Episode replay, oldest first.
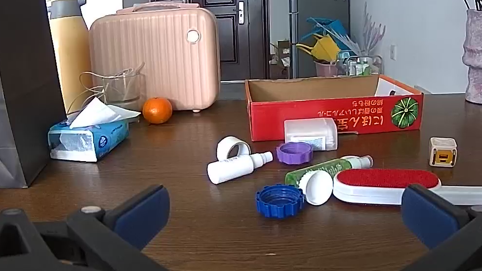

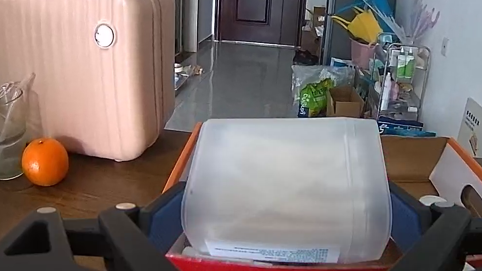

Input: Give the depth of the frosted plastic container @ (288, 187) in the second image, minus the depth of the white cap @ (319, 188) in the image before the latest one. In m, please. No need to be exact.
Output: -0.29 m
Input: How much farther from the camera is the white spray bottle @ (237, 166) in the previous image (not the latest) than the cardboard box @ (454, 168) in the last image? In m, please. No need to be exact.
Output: 0.07 m
